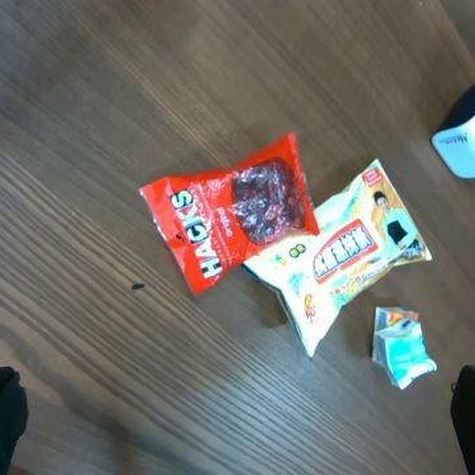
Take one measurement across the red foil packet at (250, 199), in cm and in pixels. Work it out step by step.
Actual size ≈ 15.3 cm
Opposite edges: (166, 242), (302, 174)
Size in pixels = √((302 - 166)² + (242 - 174)²) = 152 px
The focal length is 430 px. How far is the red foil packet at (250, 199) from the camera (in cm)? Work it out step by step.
Distance = focal length × actual size / size in pixels = 430 × 15.3 / 152 = 43.3 cm
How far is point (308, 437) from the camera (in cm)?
52.1
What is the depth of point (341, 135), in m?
0.503
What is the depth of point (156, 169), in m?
0.410
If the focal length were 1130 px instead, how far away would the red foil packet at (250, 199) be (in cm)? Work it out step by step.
Distance = focal length × actual size / size in pixels = 1130 × 15.3 / 152 = 113.7 cm
